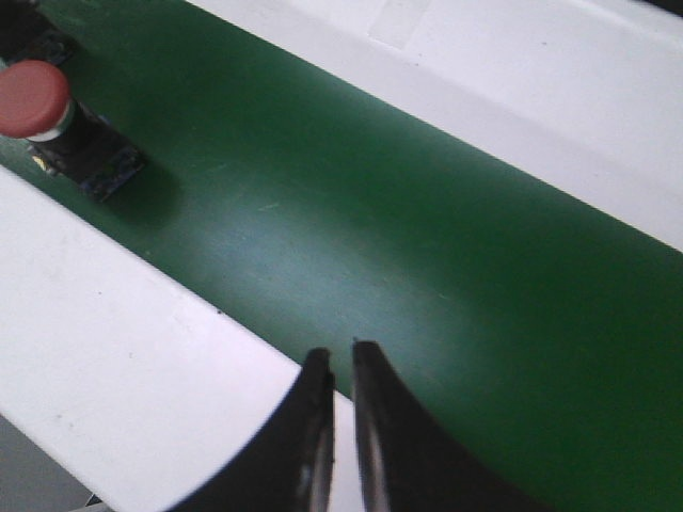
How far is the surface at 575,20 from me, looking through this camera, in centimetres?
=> 38.2 centimetres from the camera.
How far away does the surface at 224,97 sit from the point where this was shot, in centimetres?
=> Roughly 31.0 centimetres.
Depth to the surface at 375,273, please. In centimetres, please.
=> Depth: 27.1 centimetres.
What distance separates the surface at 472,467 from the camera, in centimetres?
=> About 6.9 centimetres.
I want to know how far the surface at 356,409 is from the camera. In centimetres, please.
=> It's about 14.5 centimetres away.
